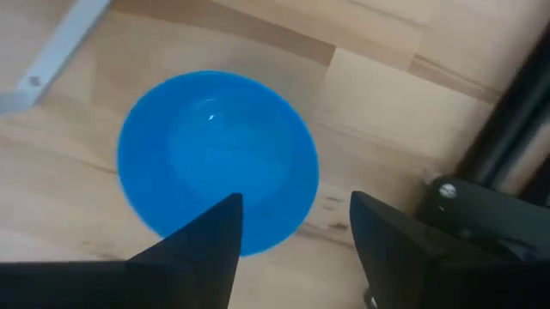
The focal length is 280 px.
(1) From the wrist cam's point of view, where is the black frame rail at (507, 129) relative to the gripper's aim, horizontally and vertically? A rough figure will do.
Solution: right by 146 millimeters / up by 9 millimeters
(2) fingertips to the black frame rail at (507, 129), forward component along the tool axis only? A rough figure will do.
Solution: 81 millimeters
